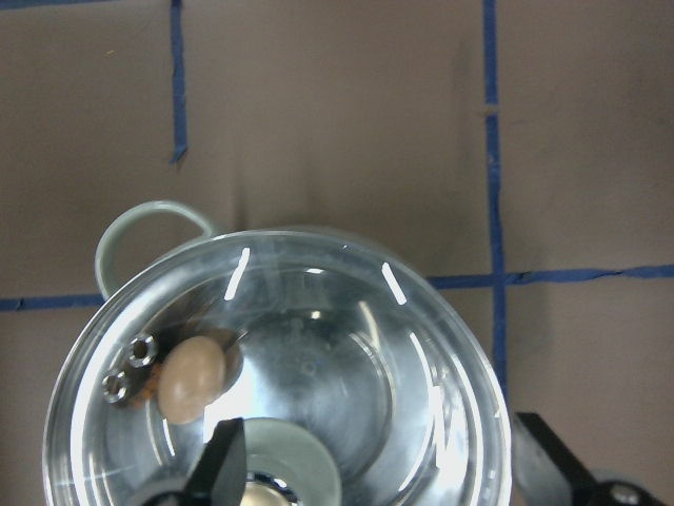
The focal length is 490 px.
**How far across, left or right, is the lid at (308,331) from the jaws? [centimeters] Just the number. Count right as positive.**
-3.5

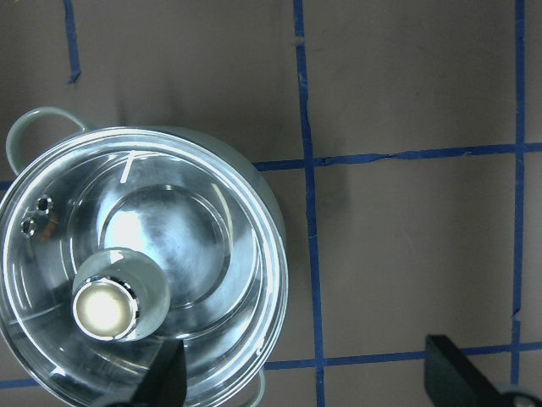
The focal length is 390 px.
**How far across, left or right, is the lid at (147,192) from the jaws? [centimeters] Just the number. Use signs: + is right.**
-14.0

